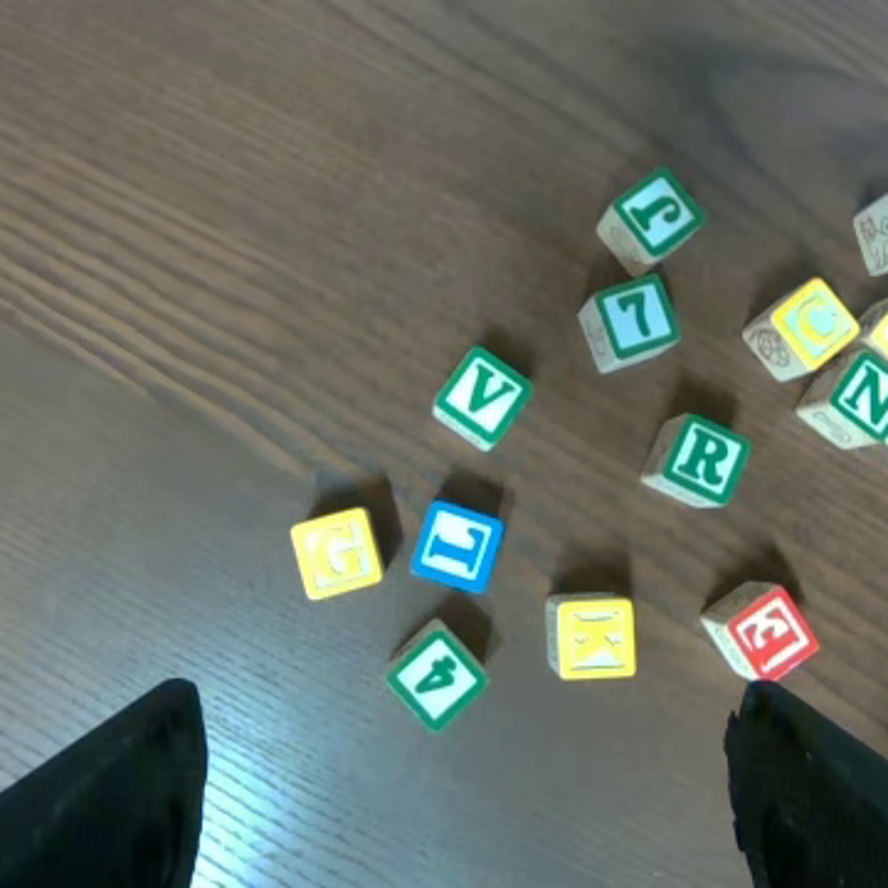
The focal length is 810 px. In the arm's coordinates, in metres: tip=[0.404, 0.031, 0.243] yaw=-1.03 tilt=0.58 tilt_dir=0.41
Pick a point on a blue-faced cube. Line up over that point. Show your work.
Blue-faced cube: pixel (460, 541)
Spot straight below the gripper: (409, 593)
Gap right in the picture ≈ 0.019 m
Gap up in the picture ≈ 0.022 m
Picture right, in the arm's axes = (cos(yaw), sin(yaw)) = (cos(-1.03), sin(-1.03)) = (0.515, -0.857)
Picture up, in the arm's axes = (-sin(yaw), cos(yaw)) = (0.857, 0.515)
Move = gap right × picture right + gap up × picture up = 0.019 × (0.515, -0.857) + 0.022 × (0.857, 0.515) = (0.029, -0.005) m
New position = tip + move = (0.404, 0.031) + (0.029, -0.005) = (0.433, 0.026) m
Length of the move = √(0.029² + (-0.005)²) = 0.029 m
Lined up before moving (within 0.02 m)? 0.029 ≥ 0.02, so no
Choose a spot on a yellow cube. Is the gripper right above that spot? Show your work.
Yellow cube: pixel (334, 541)
Spot straight below the gripper: (409, 593)
Gap right in the picture ≈ -0.030 m
Gap up in the picture ≈ 0.022 m
Picture right, in the arm's axes = (cos(yaw), sin(yaw)) = (cos(-1.03), sin(-1.03)) = (0.515, -0.857)
Picture up, in the arm's axes = (-sin(yaw), cos(yaw)) = (0.857, 0.515)
Move = gap right × picture right + gap up × picture up = -0.030 × (0.515, -0.857) + 0.022 × (0.857, 0.515) = (0.003, 0.037) m
New position = tip + move = (0.404, 0.031) + (0.003, 0.037) = (0.407, 0.068) m
Length of the move = √(0.003² + 0.037²) = 0.037 m
Lined up (within 0.02 m)? 0.037 ≥ 0.02, so no
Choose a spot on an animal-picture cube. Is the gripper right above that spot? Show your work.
Animal-picture cube: pixel (797, 334)
Spot straight below the gripper: (409, 593)
Gap right in the picture ≈ 0.160 m
Gap up in the picture ≈ 0.109 m
Picture right, in the arm's axes = (cos(yaw), sin(yaw)) = (cos(-1.03), sin(-1.03)) = (0.515, -0.857)
Picture up, in the arm's axes = (-sin(yaw), cos(yaw)) = (0.857, 0.515)
Move = gap right × picture right + gap up × picture up = 0.160 × (0.515, -0.857) + 0.109 × (0.857, 0.515) = (0.176, -0.081) m
New position = tip + move = (0.404, 0.031) + (0.176, -0.081) = (0.580, -0.050) m
Length of the move = √(0.176² + (-0.081)²) = 0.194 m
Lined up (within 0.02 m)? 0.194 ≥ 0.02, so no
